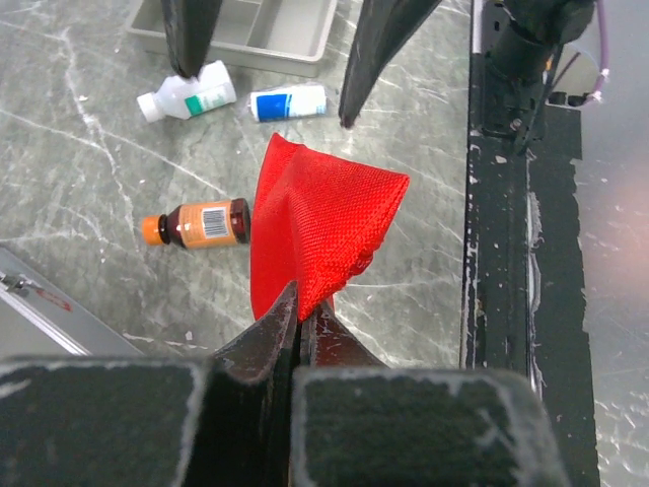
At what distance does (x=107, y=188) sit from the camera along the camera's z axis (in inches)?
16.78

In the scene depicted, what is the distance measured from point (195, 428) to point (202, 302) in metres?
0.366

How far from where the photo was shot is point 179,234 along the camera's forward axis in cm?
36.9

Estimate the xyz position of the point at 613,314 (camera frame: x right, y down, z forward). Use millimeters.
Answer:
(277, 65, 376)

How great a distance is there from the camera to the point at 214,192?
1.389 ft

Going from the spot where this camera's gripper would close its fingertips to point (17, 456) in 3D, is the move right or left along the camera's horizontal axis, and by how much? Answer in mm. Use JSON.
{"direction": "left", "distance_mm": 25}

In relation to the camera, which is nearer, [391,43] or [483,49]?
[391,43]

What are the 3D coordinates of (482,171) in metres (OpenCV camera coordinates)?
(0.172, -0.080, 0.428)

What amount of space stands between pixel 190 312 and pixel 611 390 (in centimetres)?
39.5

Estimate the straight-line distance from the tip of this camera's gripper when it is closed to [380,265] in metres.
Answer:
0.253

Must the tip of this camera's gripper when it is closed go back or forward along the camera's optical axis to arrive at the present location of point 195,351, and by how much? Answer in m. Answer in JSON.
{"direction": "forward", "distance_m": 0.221}

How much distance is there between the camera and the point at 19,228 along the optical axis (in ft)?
1.350

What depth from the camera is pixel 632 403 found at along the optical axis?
35.0 cm

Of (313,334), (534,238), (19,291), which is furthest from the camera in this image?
(534,238)

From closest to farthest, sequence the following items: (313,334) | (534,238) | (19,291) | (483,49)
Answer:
(313,334), (19,291), (534,238), (483,49)

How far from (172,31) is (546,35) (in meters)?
0.372

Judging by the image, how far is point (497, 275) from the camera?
1.284ft

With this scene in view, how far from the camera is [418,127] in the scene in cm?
44.8

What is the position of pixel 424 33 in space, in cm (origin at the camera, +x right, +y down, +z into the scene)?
(12.6, -26.5, 49.3)

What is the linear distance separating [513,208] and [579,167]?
0.092 meters

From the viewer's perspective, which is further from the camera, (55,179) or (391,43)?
(55,179)

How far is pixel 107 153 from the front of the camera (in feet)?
1.444

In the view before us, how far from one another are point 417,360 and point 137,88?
17.22 inches

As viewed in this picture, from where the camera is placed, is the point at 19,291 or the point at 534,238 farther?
the point at 534,238

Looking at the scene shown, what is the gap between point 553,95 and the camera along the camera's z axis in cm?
46.0

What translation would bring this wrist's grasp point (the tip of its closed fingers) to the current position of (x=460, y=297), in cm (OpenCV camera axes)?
(13.3, 3.1, 23.6)
